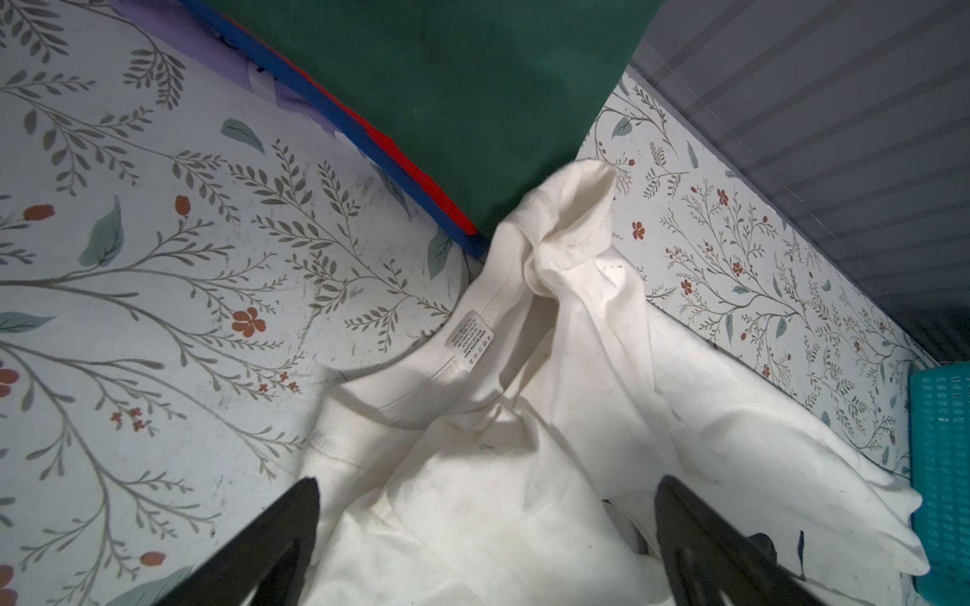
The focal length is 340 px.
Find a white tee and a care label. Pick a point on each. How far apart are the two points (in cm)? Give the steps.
White tee: pixel (564, 396), depth ≈ 23.3 cm
Care label: pixel (470, 339), depth ≈ 22.9 cm
Gap in the image plane ≈ 7.4 cm
Depth gap = 23.3 - 22.9 = 0.4 cm
Straight-line distance = sqrt(gap in the image plane^2 + depth gap^2) = sqrt(7.4^2 + 0.4^2) = 7.4 cm
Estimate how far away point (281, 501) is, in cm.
8.2
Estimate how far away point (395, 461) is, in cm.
19.4
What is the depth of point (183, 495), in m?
0.158
